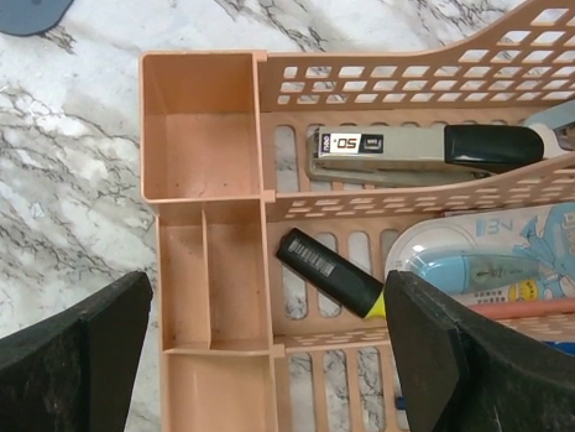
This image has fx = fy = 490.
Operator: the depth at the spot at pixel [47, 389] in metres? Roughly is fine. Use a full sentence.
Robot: The depth at the spot at pixel [47, 389] is 0.08 m.
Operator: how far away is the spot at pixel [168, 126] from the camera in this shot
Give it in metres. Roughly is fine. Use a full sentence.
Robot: Relative to the camera, the spot at pixel [168, 126] sits at a depth of 0.35 m.
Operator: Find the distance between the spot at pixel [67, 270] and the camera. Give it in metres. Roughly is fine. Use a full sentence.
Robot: In camera coordinates, the spot at pixel [67, 270] has a depth of 0.33 m.
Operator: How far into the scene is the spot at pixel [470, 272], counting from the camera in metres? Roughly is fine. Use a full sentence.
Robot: Along the camera's viewing axis, the spot at pixel [470, 272] is 0.32 m out.
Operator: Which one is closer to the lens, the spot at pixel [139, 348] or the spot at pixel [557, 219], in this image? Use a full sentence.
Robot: Of the spot at pixel [139, 348] and the spot at pixel [557, 219], the one in front from the camera's view is the spot at pixel [139, 348].
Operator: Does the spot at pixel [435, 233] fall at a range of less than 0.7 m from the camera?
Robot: Yes
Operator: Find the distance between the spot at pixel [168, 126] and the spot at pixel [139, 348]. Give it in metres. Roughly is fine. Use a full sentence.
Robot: The distance of the spot at pixel [168, 126] from the spot at pixel [139, 348] is about 0.24 m.
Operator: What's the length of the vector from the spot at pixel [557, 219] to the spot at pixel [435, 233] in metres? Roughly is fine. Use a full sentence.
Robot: The spot at pixel [557, 219] and the spot at pixel [435, 233] are 0.09 m apart.
